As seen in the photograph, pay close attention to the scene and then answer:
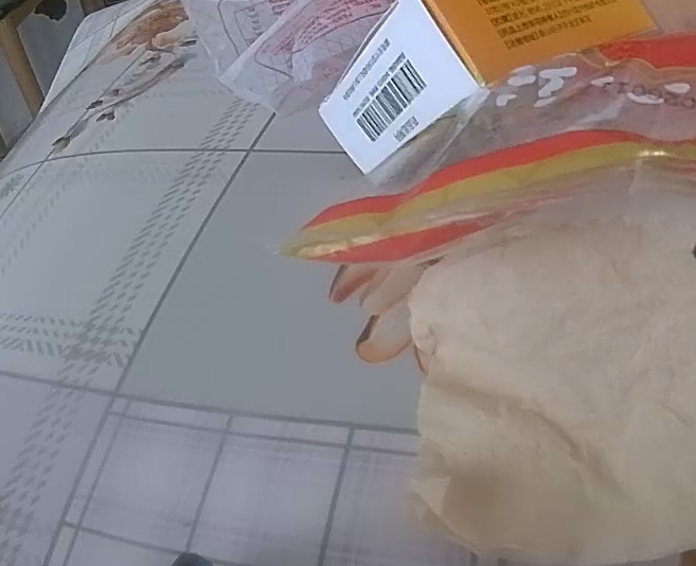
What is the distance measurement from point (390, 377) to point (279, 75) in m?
0.134

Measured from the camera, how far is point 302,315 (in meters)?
0.160

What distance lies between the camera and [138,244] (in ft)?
0.626

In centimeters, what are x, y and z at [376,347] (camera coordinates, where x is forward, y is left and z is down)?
(15.0, -0.7, 1.5)

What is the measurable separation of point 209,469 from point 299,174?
0.099m

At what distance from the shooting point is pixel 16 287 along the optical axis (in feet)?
0.622

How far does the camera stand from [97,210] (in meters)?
0.208

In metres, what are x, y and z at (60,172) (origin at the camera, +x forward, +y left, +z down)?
(0.232, 0.112, -0.045)

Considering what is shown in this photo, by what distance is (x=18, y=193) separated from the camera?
0.760 feet

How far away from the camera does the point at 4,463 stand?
14.4 centimetres

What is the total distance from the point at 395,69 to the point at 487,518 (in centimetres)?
10.5

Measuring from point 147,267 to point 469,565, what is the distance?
0.397ft

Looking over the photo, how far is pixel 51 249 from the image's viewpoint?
0.198m

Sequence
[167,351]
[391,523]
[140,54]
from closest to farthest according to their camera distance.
1. [391,523]
2. [167,351]
3. [140,54]

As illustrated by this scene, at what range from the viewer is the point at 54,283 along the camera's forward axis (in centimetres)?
18.6

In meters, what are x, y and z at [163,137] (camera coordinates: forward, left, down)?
(0.233, 0.070, -0.055)

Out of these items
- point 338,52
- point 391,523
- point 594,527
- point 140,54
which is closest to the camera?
point 594,527

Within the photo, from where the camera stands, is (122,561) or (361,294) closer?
(122,561)

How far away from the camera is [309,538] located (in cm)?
12.0

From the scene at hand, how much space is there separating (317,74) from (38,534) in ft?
0.556

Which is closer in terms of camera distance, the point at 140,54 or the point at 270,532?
the point at 270,532

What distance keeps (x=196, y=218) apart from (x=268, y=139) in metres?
0.042

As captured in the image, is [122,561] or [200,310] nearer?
[122,561]
